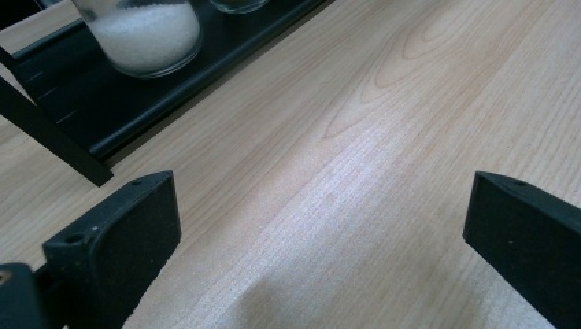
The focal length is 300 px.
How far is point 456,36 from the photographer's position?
18.1 cm

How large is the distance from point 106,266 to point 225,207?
0.08 metres

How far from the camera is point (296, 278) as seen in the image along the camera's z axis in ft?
0.37

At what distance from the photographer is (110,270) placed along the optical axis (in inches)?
2.45

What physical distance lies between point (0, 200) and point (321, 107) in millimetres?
195

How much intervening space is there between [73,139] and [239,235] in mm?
95

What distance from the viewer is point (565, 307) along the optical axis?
6.0cm

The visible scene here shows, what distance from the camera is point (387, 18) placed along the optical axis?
8.23 inches

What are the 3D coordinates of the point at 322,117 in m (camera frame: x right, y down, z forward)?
(0.017, -0.026, 0.162)

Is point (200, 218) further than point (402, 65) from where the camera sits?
No

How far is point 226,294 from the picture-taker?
11.4 centimetres

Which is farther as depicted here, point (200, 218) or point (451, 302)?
point (200, 218)

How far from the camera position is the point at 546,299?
0.06m

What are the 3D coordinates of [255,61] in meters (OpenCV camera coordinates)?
(-0.025, -0.073, 0.210)

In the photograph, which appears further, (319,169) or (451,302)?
(319,169)

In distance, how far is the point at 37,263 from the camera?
134 mm

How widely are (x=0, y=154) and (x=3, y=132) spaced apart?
2.8cm

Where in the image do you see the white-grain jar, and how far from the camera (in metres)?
[147,34], 0.175 metres
